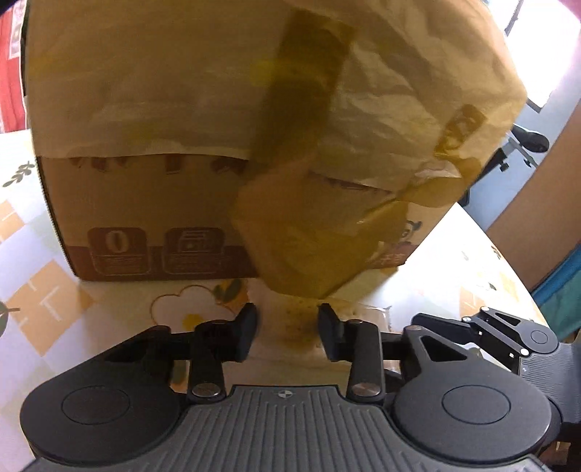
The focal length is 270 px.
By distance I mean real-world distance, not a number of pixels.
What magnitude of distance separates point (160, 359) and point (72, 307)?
0.383 ft

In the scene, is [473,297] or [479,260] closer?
[473,297]

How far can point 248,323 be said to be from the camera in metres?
0.117

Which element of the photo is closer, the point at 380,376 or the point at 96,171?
the point at 380,376

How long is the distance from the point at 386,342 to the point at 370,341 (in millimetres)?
10

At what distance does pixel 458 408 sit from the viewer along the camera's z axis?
47 mm

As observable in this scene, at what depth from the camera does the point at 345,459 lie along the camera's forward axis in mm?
39

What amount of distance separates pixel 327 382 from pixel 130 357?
0.429ft

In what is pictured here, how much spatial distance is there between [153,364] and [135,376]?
0.034 ft

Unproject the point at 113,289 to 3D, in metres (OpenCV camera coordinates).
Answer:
(-0.117, 0.029, 0.157)

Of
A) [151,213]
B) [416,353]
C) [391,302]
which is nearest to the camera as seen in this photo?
[416,353]

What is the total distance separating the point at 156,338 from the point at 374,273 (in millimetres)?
213

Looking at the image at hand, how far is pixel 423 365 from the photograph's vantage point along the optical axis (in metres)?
0.066

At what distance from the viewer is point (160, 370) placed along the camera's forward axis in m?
0.070

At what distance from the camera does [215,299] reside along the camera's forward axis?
0.182m

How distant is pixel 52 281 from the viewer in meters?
0.138

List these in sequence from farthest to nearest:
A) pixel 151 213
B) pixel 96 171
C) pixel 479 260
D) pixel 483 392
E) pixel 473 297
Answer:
pixel 479 260
pixel 473 297
pixel 151 213
pixel 96 171
pixel 483 392

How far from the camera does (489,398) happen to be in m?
0.046

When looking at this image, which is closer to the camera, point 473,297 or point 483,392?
point 483,392

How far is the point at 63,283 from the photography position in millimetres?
141

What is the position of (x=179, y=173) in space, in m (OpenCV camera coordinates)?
(-0.049, -0.033, 0.116)

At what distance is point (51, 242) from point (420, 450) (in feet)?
0.801

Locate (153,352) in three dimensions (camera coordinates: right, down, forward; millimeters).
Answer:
(-43, 34, 76)
